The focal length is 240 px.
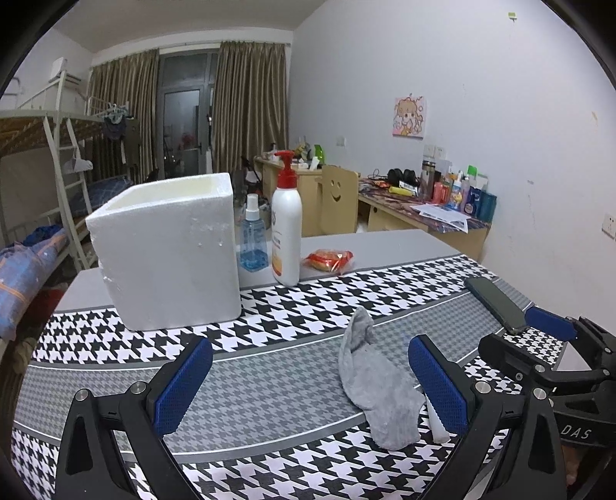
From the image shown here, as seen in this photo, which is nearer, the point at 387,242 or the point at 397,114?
the point at 387,242

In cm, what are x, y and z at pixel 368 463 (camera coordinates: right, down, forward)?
(4.8, 16.1, 14.1)

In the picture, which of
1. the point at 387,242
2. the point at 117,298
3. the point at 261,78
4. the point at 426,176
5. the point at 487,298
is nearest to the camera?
the point at 117,298

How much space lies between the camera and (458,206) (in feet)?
3.285

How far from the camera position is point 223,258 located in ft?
0.792

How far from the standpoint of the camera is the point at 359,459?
5.74 inches

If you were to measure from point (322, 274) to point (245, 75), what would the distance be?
3.754 m

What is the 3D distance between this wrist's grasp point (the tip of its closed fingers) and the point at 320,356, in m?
0.134

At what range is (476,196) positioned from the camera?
0.934 meters

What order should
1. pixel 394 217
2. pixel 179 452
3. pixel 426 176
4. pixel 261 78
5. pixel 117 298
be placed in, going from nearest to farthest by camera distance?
pixel 179 452 → pixel 117 298 → pixel 394 217 → pixel 426 176 → pixel 261 78

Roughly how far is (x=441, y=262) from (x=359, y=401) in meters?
0.405

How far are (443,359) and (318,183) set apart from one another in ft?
4.829

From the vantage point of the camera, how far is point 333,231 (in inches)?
52.08

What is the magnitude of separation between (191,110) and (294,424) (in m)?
3.992

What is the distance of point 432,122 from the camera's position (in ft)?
3.611

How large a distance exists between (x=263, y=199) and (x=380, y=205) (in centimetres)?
187.3

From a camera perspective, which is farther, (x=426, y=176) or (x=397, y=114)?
(x=397, y=114)

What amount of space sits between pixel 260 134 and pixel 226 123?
0.573 metres

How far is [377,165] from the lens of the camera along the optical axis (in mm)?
1685

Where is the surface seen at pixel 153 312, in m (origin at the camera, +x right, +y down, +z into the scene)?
(-0.189, 0.054, 0.239)

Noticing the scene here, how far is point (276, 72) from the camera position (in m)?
2.713

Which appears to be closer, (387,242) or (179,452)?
(179,452)

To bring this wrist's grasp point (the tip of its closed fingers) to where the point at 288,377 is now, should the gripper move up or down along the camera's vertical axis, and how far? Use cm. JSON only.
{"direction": "down", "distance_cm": 7.6}

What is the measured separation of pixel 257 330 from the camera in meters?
0.277

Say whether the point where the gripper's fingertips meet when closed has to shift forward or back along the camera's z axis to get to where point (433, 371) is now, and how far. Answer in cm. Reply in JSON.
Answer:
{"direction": "back", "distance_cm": 5.0}

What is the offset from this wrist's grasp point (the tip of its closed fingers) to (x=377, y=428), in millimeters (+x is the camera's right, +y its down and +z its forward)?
(57, 99, 29)

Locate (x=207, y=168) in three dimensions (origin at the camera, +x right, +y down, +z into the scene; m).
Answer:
(-1.589, -1.552, 3.225)
